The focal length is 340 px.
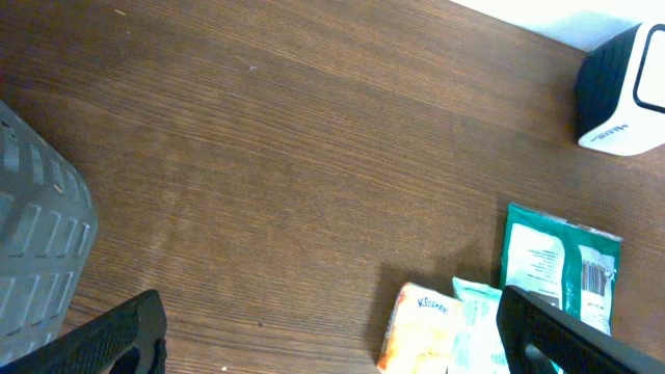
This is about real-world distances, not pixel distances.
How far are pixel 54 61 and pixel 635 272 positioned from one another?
2.044ft

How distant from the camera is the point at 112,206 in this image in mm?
272

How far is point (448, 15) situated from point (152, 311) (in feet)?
1.429

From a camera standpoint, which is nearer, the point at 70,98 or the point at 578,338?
the point at 578,338

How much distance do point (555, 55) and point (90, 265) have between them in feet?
1.809

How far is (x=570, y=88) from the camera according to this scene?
42.1cm

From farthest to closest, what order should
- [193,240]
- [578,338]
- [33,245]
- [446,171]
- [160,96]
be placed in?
[446,171] → [160,96] → [193,240] → [33,245] → [578,338]

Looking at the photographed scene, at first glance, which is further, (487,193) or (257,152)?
(487,193)

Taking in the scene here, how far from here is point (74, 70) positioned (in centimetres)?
28.9

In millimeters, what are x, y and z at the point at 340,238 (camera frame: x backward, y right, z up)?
(-309, 6, -46)

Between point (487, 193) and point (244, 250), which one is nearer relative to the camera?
point (244, 250)

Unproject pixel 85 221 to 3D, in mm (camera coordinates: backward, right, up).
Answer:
(-242, -180, -25)

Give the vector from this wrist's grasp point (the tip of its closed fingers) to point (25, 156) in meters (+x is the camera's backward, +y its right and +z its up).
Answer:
(-0.072, -0.153, 0.050)

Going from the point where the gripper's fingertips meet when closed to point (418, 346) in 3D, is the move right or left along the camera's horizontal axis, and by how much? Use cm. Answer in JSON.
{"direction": "right", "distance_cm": 7.2}

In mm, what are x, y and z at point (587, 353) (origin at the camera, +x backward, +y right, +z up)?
(-64, 49, -32)

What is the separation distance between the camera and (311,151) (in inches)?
12.67

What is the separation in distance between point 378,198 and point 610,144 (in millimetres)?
293

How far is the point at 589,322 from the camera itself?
1.080 ft

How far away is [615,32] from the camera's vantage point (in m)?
0.409

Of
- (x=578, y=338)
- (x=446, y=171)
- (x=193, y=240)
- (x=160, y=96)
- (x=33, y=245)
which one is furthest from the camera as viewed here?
(x=446, y=171)

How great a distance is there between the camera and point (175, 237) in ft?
0.909

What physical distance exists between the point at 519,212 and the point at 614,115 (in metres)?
0.143

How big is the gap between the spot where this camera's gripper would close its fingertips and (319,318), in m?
0.209

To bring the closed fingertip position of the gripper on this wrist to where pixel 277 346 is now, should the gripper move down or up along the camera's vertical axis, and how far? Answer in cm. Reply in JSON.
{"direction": "down", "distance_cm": 9.7}

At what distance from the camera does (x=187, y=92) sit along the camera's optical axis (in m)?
0.307

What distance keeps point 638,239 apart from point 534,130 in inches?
6.94

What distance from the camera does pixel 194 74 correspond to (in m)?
0.313
